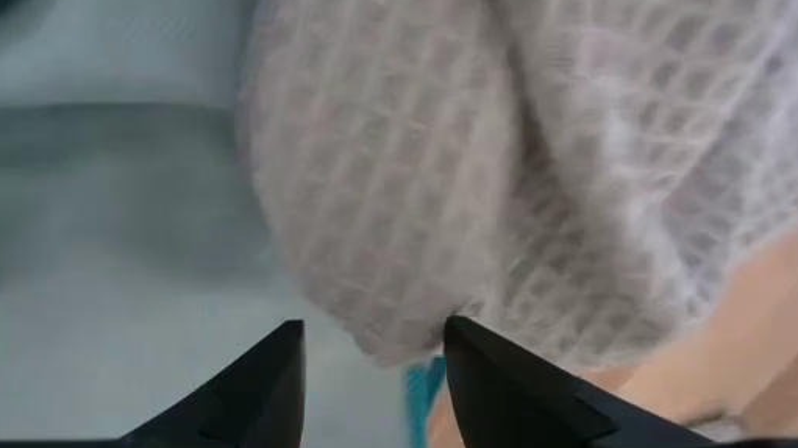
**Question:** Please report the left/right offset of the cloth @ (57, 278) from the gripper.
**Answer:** left: 0.07 metres

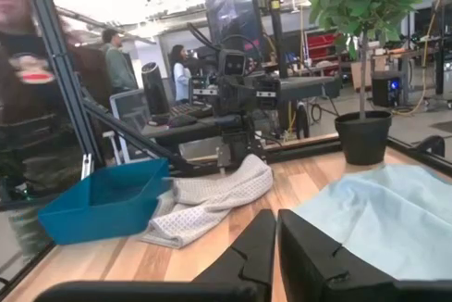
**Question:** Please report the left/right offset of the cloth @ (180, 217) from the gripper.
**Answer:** left: 0.12 metres

